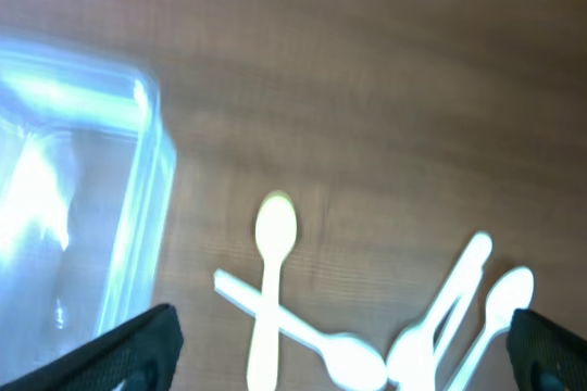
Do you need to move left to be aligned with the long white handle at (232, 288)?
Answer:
Yep
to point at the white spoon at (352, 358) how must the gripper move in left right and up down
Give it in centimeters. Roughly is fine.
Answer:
Right by 1 centimetre / down by 18 centimetres
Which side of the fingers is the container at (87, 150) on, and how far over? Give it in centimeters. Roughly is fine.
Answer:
Left by 21 centimetres
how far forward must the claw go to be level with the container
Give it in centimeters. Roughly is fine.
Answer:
About 20 centimetres
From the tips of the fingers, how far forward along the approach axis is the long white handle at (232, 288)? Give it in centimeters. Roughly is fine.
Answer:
About 16 centimetres
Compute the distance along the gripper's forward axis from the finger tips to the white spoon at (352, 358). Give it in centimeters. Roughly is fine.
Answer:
About 14 centimetres
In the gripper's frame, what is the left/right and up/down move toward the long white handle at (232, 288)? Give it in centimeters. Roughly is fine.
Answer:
Left by 9 centimetres; down by 12 centimetres
